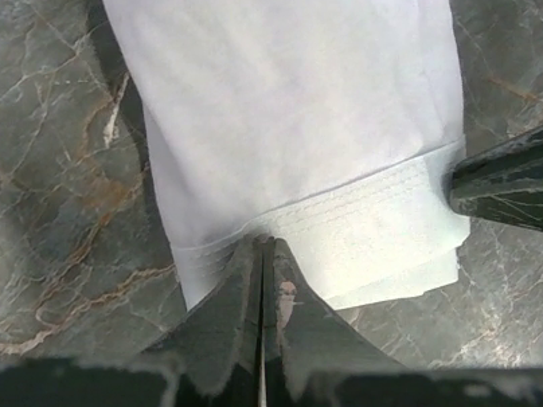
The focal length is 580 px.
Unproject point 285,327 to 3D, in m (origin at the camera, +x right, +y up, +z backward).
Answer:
(0.002, -0.019, -0.089)

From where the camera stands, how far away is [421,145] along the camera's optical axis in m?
0.157

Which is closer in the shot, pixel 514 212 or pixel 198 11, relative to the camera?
pixel 198 11

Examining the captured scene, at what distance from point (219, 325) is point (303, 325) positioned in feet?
0.042

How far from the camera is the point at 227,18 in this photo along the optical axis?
0.131m

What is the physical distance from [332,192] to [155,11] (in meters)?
0.062

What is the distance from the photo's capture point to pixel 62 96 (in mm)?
136

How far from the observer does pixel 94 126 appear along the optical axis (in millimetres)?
140

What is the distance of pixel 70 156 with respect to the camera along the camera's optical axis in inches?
5.49

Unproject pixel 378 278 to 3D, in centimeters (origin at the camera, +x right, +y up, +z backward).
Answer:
(3.0, -2.1, -16.3)

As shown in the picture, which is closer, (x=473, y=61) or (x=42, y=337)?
(x=42, y=337)

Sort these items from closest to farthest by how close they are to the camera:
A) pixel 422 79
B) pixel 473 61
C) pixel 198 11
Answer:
pixel 198 11, pixel 422 79, pixel 473 61

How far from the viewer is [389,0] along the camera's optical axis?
14.4 cm

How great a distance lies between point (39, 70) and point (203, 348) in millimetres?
86

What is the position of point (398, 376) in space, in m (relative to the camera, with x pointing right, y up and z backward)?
(0.007, -0.010, -0.033)

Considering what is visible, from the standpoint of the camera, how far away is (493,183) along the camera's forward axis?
148 mm

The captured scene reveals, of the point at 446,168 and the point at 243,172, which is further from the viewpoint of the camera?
the point at 446,168

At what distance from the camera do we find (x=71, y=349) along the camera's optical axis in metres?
0.147

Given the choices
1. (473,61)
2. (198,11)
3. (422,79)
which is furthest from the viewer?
(473,61)

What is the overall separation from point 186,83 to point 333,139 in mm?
40

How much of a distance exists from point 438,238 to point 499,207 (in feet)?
0.064

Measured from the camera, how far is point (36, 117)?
0.444 ft

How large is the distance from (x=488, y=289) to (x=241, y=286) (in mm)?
117
